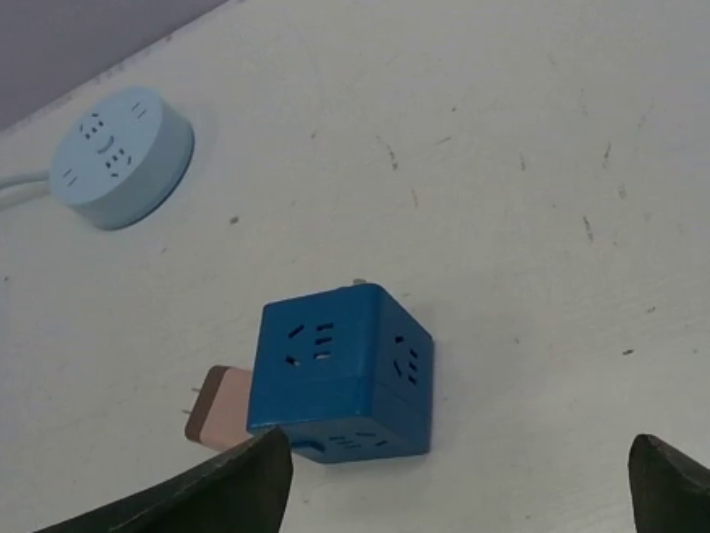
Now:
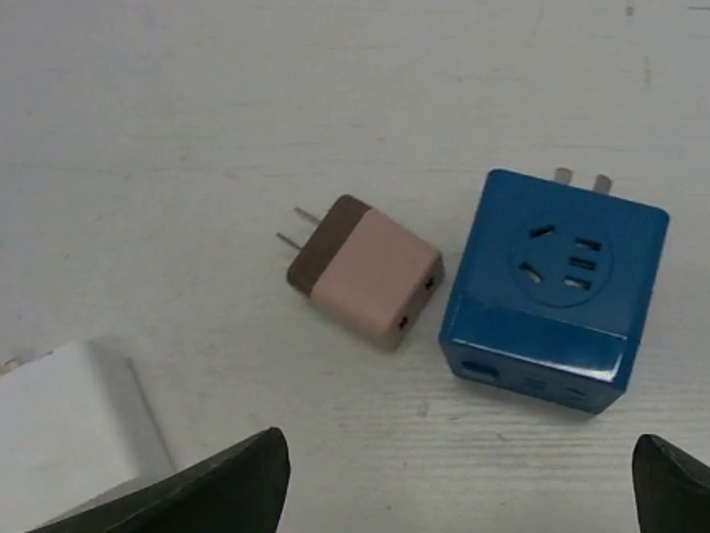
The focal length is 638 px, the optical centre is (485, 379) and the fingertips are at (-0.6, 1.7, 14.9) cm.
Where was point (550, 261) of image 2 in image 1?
[303, 348]
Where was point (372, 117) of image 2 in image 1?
[242, 310]
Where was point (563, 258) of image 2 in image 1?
[311, 343]
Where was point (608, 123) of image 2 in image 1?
[395, 243]
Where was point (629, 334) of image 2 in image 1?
[363, 373]
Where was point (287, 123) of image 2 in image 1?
[191, 338]
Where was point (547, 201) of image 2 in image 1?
[297, 311]
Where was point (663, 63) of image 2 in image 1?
[424, 187]
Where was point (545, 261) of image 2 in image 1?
[300, 350]
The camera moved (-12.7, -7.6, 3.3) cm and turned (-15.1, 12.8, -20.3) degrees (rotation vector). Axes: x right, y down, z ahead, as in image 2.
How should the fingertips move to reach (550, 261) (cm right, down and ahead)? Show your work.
Match in image 1: (303, 348)
Lens distortion: small
Corrected for the turn = (303, 348) rotated by (15.1, -12.8, 20.3) degrees = (179, 63)
Parallax in x = 179 - 550 = -371 px
Pixels from centre = 179 - 485 = -306 px
Depth = (focal length * move right - pixels from centre * move ahead) / parallax = (638 * (-12.7) - (-306) * 3.3) / (-371) = (-8102.6 - (-1009.8)) / (-371) = -7092.8 / (-371) = 19.1 cm
Right of the camera = (x - centre x) * depth / focal length = (550 - 485) * 19.1 / 638 = 1.9 cm
Down from the camera = (y - centre y) * depth / focal length = (261 - 379) * 19.1 / 638 = -3.5 cm
From the fingertips = (right, down, depth) - fingertips = (1.9, -3.5, 19.1) - (-0.6, 1.7, 14.9) = (2.5, -5.2, 4.2) cm
Between the fingers? no
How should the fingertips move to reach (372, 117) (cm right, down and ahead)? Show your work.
Match in image 1: (242, 310)
Lens distortion: small
Corrected for the turn = (242, 310) rotated by (15.1, -12.8, 20.3) degrees = (114, -17)
Parallax in x = 114 - 372 = -258 px
Pixels from centre = 114 - 485 = -371 px
Depth = (focal length * move right - pixels from centre * move ahead) / parallax = (638 * (-12.7) - (-371) * 3.3) / (-258) = (-8102.6 - (-1224.3)) / (-258) = -6878.3 / (-258) = 26.7 cm
Right of the camera = (x - centre x) * depth / focal length = (372 - 485) * 26.7 / 638 = -4.7 cm
Down from the camera = (y - centre y) * depth / focal length = (117 - 379) * 26.7 / 638 = -11.0 cm
From the fingertips = (right, down, depth) - fingertips = (-4.7, -11.0, 26.7) - (-0.6, 1.7, 14.9) = (-4.1, -12.7, 11.8) cm
Between the fingers? no
